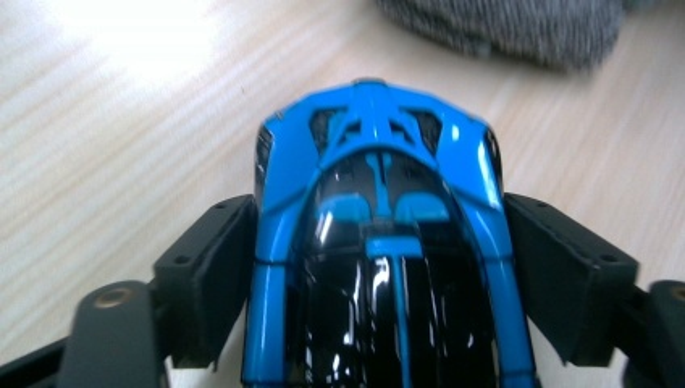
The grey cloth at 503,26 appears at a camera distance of 13.0 cm.
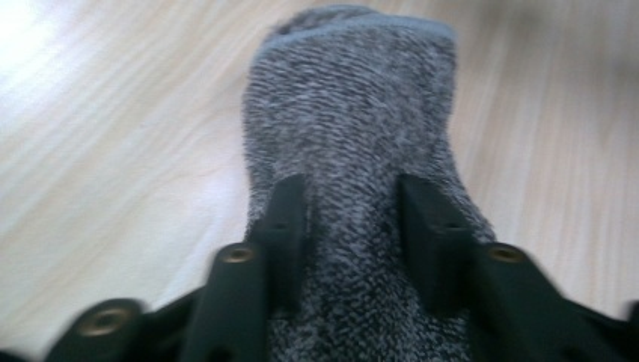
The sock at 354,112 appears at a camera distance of 10.0 cm.
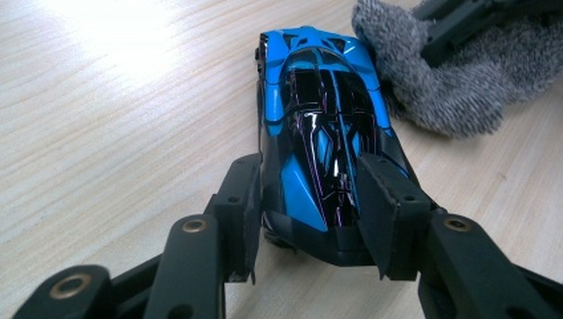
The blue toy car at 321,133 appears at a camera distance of 10.3 cm.
